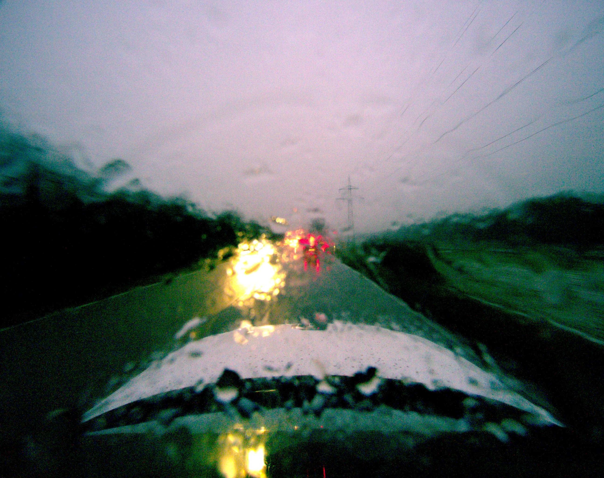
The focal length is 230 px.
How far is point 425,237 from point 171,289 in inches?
502

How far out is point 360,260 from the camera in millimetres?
14931

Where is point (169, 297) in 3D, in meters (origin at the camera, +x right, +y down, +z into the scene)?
(-3.74, 1.61, 6.19)

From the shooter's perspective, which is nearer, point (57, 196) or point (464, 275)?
point (57, 196)

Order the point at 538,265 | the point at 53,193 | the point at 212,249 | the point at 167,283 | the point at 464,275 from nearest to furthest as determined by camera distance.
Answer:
the point at 167,283 → the point at 53,193 → the point at 212,249 → the point at 464,275 → the point at 538,265

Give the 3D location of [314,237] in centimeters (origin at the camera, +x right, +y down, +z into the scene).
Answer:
(72, 3, 2075)

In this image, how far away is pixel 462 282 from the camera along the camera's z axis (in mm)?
23044

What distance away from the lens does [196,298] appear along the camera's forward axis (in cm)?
611

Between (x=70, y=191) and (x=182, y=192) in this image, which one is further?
(x=182, y=192)

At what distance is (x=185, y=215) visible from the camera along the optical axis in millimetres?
20551

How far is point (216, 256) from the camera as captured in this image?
82.3ft

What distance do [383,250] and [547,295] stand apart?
13.2 metres

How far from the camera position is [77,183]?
10512mm

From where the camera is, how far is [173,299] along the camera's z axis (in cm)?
610

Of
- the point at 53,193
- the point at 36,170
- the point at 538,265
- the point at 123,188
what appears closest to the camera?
the point at 36,170

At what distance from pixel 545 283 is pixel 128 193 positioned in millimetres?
35157

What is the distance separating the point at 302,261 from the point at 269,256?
4.25 meters

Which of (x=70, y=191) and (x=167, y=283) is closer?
(x=167, y=283)

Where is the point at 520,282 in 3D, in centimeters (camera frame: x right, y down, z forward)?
(2105, 433, 2222)

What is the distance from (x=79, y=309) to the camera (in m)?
5.27

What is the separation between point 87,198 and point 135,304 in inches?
352

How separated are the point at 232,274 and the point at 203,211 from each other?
1672 cm

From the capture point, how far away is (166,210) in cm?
1891
